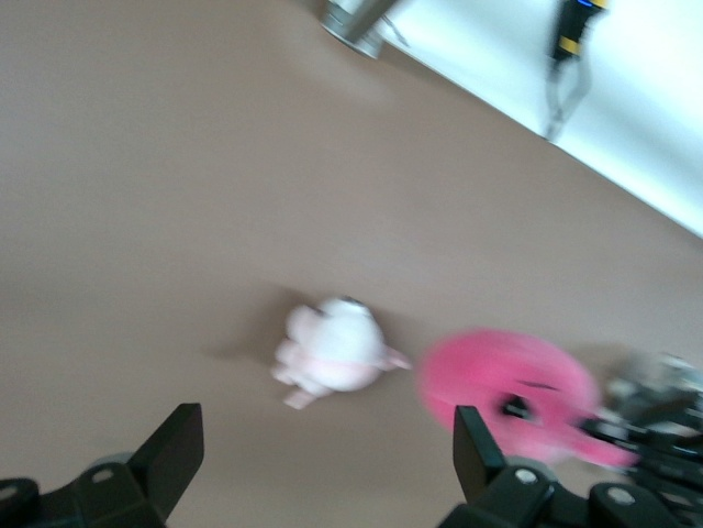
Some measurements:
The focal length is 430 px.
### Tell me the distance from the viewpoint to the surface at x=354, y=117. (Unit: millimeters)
647 millimeters.

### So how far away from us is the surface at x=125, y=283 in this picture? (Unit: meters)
0.552 meters.

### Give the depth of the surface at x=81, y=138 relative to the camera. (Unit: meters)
0.521 meters.

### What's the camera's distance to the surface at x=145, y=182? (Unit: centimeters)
55.0 centimeters.

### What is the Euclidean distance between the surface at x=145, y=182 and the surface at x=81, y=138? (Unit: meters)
0.086 meters.

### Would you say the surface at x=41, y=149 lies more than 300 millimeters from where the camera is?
Yes.

